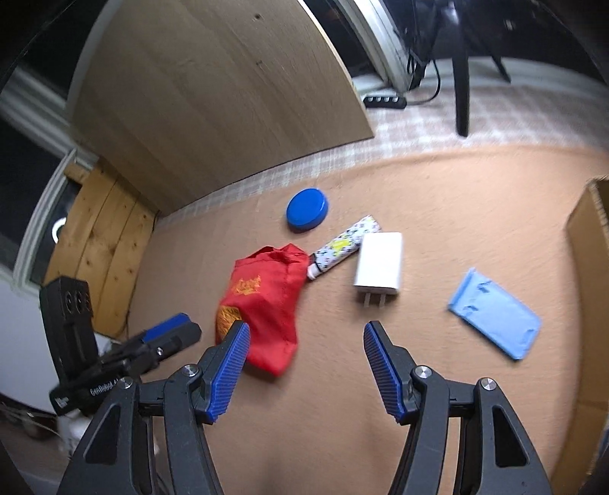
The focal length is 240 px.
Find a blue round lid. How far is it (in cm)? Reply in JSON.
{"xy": [307, 209], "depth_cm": 25.2}
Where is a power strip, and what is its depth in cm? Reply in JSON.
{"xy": [385, 102], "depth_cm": 26.3}
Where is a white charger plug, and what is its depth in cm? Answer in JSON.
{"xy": [379, 265], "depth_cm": 17.5}
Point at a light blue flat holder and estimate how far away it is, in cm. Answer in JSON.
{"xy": [495, 318], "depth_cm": 12.6}
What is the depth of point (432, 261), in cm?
17.3
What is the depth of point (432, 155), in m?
0.203
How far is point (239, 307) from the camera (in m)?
0.201
